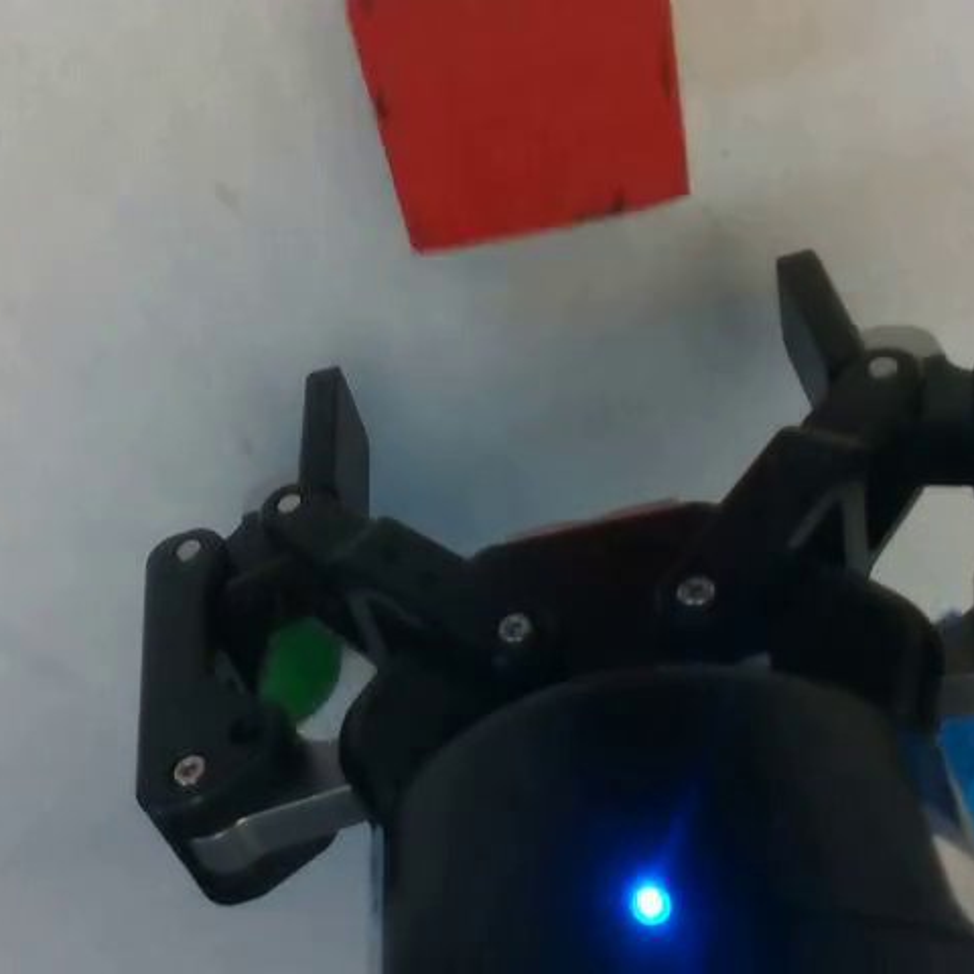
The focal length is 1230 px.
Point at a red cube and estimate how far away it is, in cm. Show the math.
Position in the image: (522, 112)
Opposite edges: (378, 127), (680, 94)
Apparent size = √((680 - 378)² + (127 - 94)²) = 304 px
Physical size ≈ 4.9 cm
Depth = focal length × physical size / apparent size = 1230 × 4.9 / 304 = 19.8 cm
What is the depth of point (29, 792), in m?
0.413
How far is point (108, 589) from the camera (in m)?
0.348
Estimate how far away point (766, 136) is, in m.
0.252
